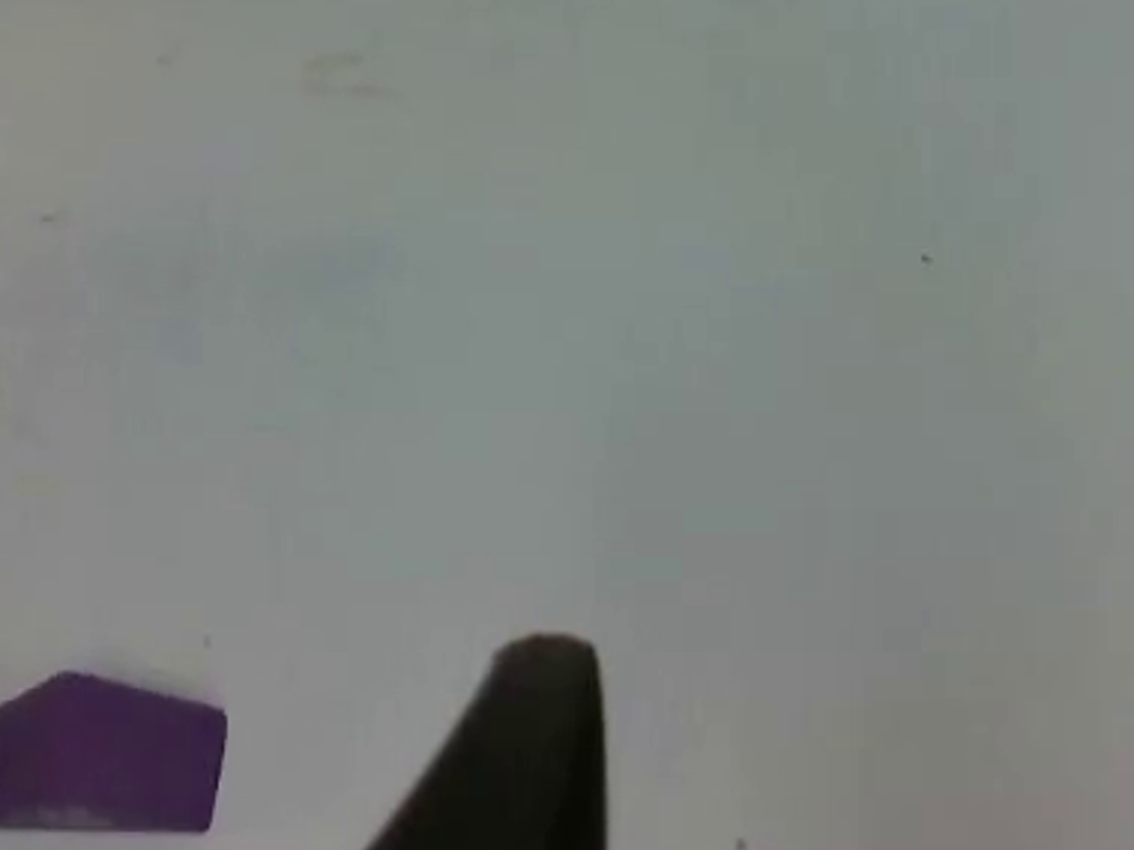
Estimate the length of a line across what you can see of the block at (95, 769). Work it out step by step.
Real span ~ 3.4 cm
Endpoints: (93, 829), (100, 677)
Span in the image = sqrt((100 - 93)**2 + (829 - 677)**2) = 152 px
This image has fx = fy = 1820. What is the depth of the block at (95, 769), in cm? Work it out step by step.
Depth = focal length * real span / span in the image = 1820 * 3.4 / 152 = 40.7 cm
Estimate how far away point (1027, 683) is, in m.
0.438
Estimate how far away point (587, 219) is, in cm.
51.9
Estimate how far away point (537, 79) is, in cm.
55.0
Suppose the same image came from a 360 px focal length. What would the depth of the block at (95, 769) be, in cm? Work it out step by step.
Depth = focal length * real span / span in the image = 360 * 3.4 / 152 = 8.1 cm
